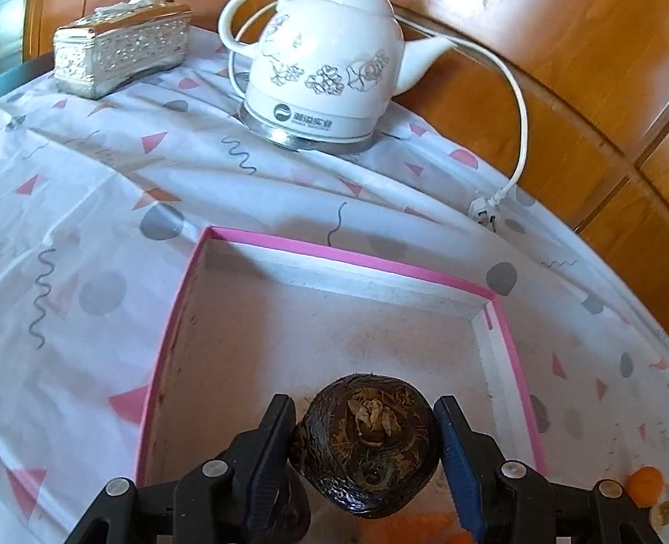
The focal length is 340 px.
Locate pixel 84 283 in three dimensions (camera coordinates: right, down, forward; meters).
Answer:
(-0.143, 0.001, 0.157)

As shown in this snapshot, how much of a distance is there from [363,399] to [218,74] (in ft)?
1.450

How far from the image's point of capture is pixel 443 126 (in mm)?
390

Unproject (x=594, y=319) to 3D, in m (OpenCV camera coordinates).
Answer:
(0.268, 0.041, 0.276)

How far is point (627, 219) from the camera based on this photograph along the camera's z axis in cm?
32.6

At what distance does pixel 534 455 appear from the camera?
13.8 centimetres

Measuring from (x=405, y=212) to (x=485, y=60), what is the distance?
24.6 centimetres

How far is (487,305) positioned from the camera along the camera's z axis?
0.209 metres

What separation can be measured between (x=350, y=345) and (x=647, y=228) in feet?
1.455

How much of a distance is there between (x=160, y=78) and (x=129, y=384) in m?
0.395

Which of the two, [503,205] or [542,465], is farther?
[503,205]

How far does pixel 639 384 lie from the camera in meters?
0.269

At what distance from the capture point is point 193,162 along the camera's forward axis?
0.804 ft

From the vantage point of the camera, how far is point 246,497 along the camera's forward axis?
0.204 feet

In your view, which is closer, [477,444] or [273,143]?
[477,444]

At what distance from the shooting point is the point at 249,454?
76mm

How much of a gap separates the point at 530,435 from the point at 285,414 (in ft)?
0.451

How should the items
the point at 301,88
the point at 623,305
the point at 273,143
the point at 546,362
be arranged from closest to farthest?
the point at 546,362 → the point at 301,88 → the point at 273,143 → the point at 623,305

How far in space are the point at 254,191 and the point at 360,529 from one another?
215 mm

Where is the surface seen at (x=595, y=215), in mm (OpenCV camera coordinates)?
(340, -87, 350)

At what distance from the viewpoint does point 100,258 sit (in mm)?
170

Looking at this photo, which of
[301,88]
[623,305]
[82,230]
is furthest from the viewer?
[623,305]

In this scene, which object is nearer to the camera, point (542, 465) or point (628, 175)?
point (542, 465)
